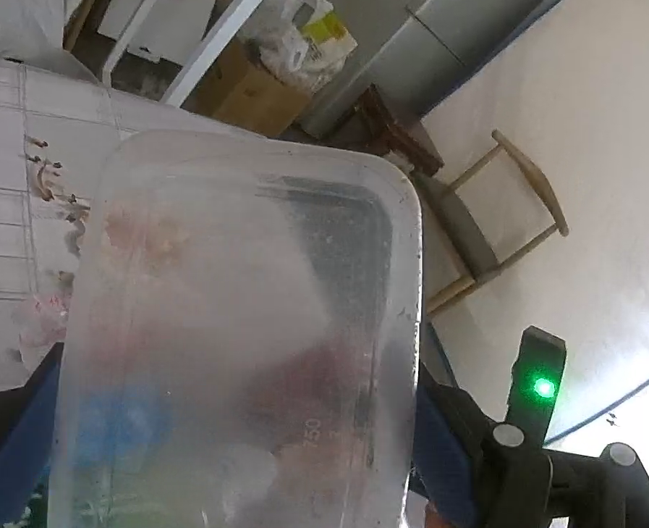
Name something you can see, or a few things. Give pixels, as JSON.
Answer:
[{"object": "clear tub", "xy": [237, 366]}]

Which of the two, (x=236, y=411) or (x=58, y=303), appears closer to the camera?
(x=236, y=411)

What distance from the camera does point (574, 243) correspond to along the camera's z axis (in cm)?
148.6

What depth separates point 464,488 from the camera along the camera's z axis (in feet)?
0.245

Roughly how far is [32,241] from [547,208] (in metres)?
1.651

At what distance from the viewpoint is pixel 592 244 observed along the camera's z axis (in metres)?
1.444

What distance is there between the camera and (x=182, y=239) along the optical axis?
0.100 meters

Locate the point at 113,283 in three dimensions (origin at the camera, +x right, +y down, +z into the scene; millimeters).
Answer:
(-48, 5, 93)

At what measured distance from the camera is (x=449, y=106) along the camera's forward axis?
186.3 centimetres

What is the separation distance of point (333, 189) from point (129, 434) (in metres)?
0.074

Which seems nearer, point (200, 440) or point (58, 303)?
point (200, 440)

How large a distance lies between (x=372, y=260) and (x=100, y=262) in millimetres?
64

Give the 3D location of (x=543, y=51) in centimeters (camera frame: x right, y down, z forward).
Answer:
(100.4, -87.3, 161.3)

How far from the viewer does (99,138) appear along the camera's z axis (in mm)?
375

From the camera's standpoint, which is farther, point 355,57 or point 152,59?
point 355,57

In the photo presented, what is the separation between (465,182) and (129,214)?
70.55 inches

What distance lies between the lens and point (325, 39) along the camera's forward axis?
170.1 cm

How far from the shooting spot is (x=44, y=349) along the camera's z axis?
0.239m
